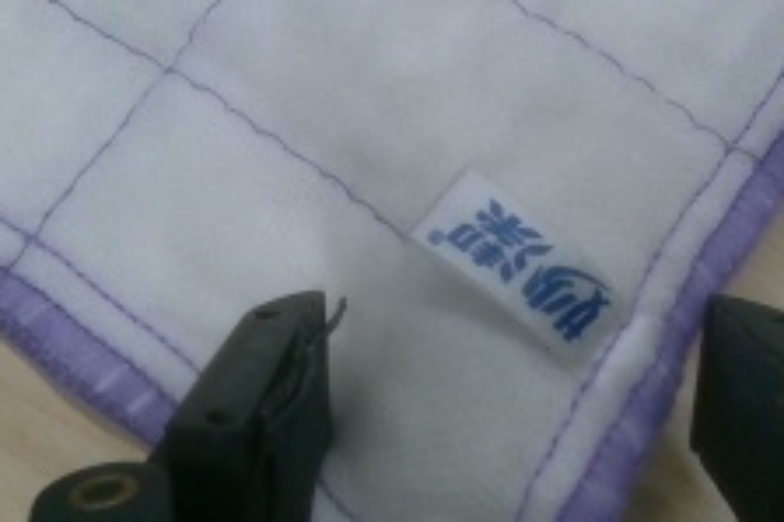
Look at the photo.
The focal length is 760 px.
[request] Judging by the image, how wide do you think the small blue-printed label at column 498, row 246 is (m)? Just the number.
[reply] 0.012
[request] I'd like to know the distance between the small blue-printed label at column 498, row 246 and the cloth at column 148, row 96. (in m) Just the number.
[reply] 0.067
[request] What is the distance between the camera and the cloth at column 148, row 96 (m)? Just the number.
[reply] 0.125
